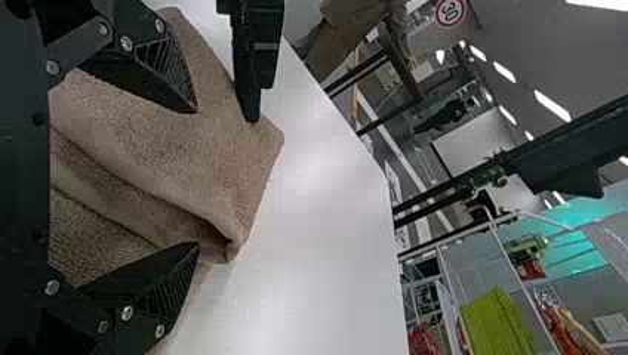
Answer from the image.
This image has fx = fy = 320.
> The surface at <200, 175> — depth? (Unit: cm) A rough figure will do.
The depth is 23 centimeters.
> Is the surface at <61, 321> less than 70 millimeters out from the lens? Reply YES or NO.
NO
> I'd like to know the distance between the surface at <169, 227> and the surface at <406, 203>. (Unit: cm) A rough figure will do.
They're about 196 centimeters apart.
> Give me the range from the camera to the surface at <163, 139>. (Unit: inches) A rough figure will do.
I'd estimate 8 inches.
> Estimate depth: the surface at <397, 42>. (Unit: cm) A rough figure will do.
It's about 176 centimeters away.
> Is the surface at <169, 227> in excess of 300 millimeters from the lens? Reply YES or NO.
NO
